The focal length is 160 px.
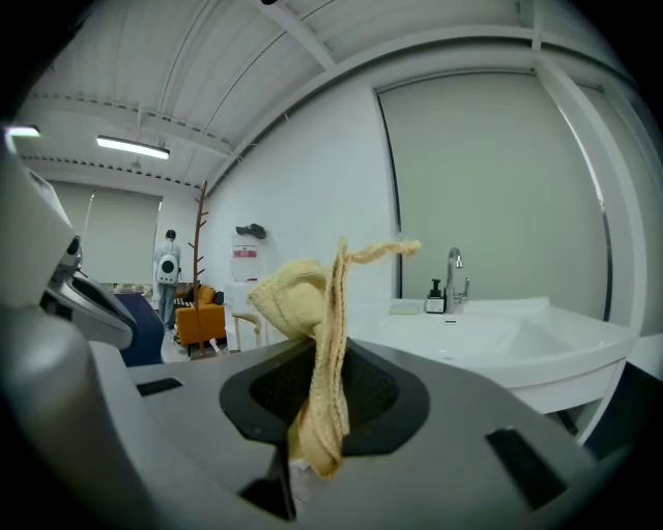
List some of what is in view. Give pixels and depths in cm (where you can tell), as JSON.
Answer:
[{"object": "cloth", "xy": [324, 343], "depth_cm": 9.0}, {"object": "basin", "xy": [496, 337]}]

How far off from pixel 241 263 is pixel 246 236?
23.1cm

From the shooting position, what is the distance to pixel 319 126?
1.117m

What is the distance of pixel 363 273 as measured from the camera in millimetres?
846

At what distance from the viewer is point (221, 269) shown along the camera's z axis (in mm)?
2007

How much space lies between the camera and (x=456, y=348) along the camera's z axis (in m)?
0.366

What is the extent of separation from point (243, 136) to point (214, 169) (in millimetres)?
1092

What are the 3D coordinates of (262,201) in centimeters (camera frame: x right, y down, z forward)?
(-72.1, -62.4, 146.1)

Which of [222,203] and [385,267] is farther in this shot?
[222,203]

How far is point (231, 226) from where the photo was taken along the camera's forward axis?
1876 mm

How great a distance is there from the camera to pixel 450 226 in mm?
713

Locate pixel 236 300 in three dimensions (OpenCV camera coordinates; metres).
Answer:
(-0.763, 0.306, 1.106)

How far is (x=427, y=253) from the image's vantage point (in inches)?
30.55

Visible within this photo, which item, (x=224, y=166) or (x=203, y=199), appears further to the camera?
(x=224, y=166)

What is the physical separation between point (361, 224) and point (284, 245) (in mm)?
656

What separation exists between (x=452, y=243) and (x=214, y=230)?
10.394 ft

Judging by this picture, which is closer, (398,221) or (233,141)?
(398,221)

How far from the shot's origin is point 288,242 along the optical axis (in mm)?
1191
